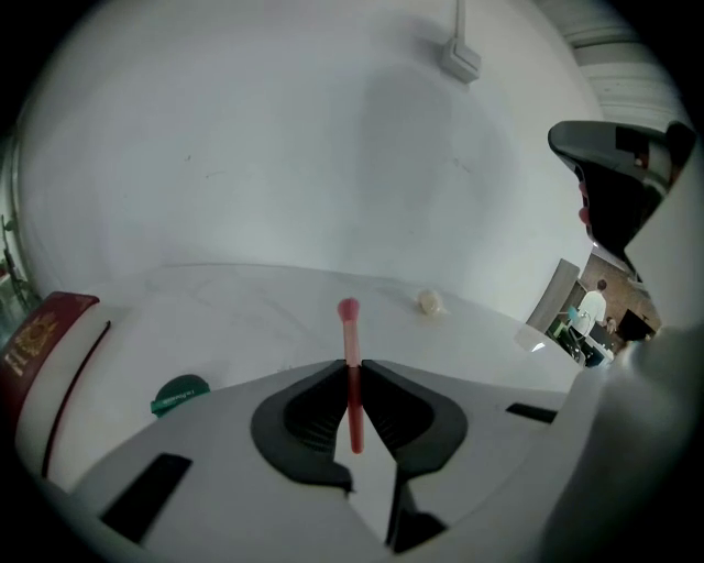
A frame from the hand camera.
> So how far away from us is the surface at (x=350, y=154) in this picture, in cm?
It's 26.0 centimeters away.
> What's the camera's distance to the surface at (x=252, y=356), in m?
The camera is 0.159 meters from the surface at (x=252, y=356).
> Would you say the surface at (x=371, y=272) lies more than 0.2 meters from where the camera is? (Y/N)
Y.
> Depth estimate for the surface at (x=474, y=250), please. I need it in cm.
Somewhere near 40.2 centimeters.
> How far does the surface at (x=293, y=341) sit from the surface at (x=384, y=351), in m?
Best guess: 0.117 meters.
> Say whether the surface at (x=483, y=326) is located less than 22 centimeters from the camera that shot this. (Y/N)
N.
